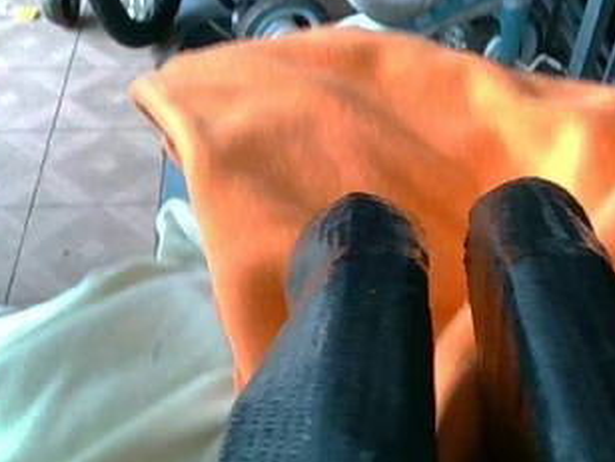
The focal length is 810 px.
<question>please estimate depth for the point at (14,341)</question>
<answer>The camera is 20.9 centimeters from the point at (14,341).</answer>
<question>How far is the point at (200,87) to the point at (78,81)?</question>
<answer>Somewhere around 129.4 centimeters.</answer>
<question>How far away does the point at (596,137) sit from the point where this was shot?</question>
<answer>About 13.8 centimeters.</answer>
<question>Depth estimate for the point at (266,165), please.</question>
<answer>It's roughly 14.7 centimeters from the lens.</answer>
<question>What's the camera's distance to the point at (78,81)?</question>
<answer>Somewhere near 139.4 centimeters.</answer>
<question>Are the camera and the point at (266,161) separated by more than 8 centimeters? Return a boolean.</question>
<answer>true</answer>
